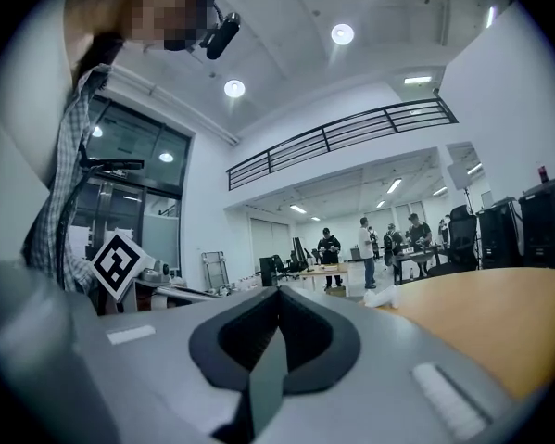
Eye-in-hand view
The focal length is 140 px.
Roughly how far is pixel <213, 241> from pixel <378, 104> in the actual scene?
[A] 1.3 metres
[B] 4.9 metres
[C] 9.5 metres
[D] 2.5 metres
B
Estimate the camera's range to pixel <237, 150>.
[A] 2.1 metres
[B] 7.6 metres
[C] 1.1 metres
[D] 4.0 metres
D
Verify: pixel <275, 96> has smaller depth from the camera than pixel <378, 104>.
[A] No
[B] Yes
A
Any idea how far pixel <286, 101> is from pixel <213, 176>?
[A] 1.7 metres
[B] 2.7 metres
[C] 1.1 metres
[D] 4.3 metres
B
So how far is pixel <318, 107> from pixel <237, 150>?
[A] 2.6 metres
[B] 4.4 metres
A
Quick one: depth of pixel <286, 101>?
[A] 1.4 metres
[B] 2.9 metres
B
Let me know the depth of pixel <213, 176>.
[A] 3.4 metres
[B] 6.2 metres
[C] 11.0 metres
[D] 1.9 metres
A
